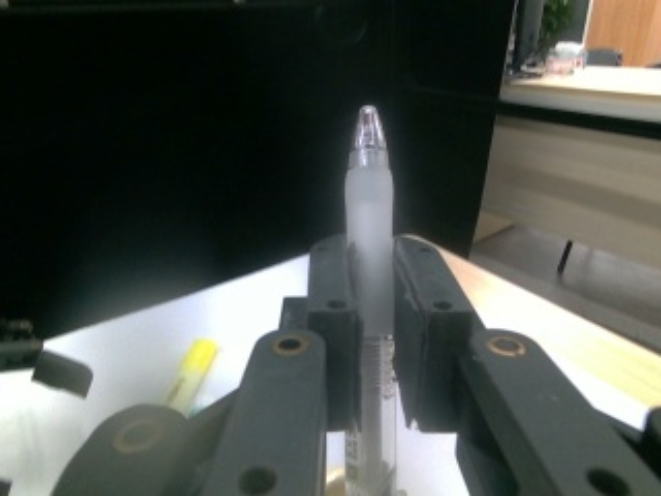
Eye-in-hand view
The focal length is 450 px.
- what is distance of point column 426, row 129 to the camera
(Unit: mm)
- Point column 426, row 129 sits about 1184 mm away.
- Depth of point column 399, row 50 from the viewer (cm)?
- Its depth is about 103.2 cm.
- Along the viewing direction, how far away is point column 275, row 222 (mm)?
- 966 mm, roughly.
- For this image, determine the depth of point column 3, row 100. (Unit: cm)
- Close to 66.8 cm.
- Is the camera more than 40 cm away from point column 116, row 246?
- yep
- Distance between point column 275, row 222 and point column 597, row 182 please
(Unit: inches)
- Around 42.8 in.
